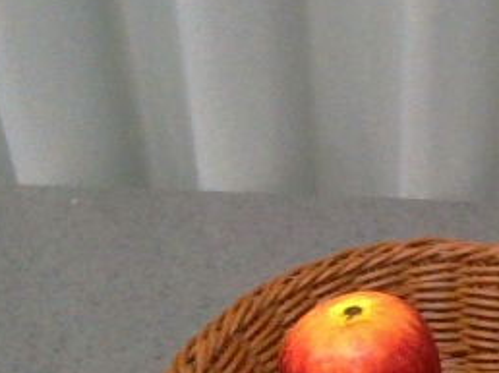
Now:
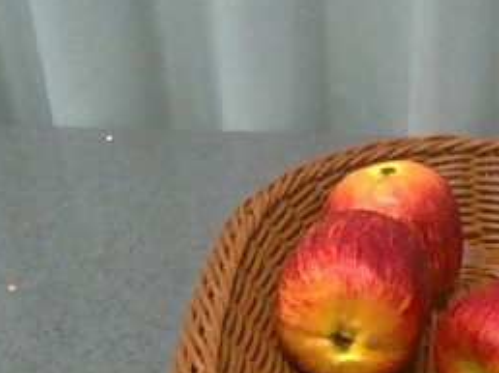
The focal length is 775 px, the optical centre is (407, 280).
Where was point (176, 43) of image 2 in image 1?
[148, 93]
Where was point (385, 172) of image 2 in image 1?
[349, 314]
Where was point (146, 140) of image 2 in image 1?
[114, 202]
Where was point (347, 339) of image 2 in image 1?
out of view
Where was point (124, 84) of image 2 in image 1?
[92, 137]
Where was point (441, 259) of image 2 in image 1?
out of view
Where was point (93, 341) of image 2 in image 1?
out of view
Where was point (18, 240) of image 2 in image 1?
out of view
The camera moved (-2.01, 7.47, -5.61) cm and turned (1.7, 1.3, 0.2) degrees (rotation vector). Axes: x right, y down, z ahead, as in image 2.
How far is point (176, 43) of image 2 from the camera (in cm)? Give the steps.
Same point in image 1: (148, 93)
Lens distortion: small
With the camera's turn undone = (148, 93) rotated by (-1.7, -1.3, -0.2) degrees = (129, 117)
Parallax in y = 117 − 43 = 74 px
Pixels from centre = 117 − 280 = -163 px
Depth = (focal length × move down − pixels from centre × move ahead) / parallax = (775 × 7.47 − (-163) × (-5.61)) / 74 = (5789.25 − 914.43) / 74 = 4874.82 / 74 = 65.9 cm
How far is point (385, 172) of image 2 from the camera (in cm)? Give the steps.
Same point in image 1: (349, 314)
Lens distortion: small
With the camera's turn undone = (349, 314) rotated by (-1.7, -1.3, -0.2) degrees = (331, 337)
Parallax in y = 337 − 172 = 165 px
Pixels from centre = 337 − 280 = 57 px
Depth = (focal length × move down − pixels from centre × move ahead) / parallax = (775 × 7.47 − 57 × (-5.61)) / 165 = (5789.25 − (-319.77)) / 165 = 6109.02 / 165 = 37.0 cm
